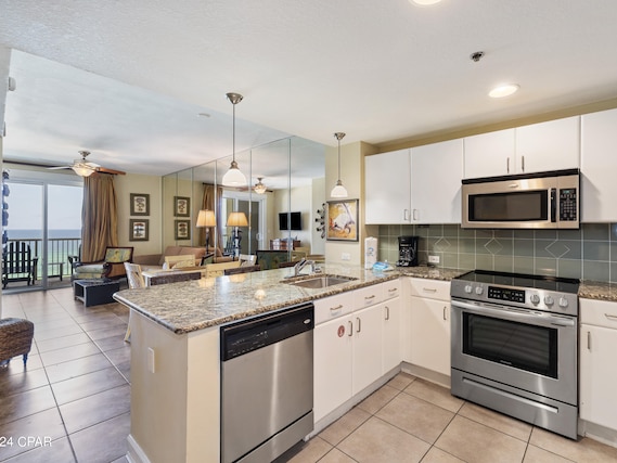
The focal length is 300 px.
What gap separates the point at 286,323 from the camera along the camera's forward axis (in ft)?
5.65

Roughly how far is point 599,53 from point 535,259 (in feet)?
5.27

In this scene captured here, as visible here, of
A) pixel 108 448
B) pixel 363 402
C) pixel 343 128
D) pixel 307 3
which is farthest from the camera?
pixel 343 128

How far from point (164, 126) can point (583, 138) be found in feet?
13.9

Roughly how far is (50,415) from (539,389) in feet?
11.2

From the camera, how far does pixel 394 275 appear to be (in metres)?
2.64

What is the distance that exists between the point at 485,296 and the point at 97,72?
121 inches

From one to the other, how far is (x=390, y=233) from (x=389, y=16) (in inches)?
96.2

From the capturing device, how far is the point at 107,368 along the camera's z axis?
2937 millimetres

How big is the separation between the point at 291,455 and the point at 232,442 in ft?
1.66

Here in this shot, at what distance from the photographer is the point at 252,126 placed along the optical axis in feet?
12.3

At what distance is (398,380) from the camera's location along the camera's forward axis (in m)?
2.68

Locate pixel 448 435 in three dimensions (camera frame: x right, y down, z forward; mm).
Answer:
(927, 1345, 1945)

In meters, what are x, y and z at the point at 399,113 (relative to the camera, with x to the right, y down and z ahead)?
(0.81, -1.04, 2.61)

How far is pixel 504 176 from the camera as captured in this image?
2.42m

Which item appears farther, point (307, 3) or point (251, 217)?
point (251, 217)

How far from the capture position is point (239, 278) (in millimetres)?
2606

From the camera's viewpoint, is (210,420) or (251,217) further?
(251,217)

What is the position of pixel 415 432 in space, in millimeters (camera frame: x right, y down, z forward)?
(723, 1344, 1984)

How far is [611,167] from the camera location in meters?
2.01

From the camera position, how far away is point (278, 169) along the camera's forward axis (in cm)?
562

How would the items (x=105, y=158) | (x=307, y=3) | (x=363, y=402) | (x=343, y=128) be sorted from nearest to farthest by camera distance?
1. (x=307, y=3)
2. (x=363, y=402)
3. (x=343, y=128)
4. (x=105, y=158)
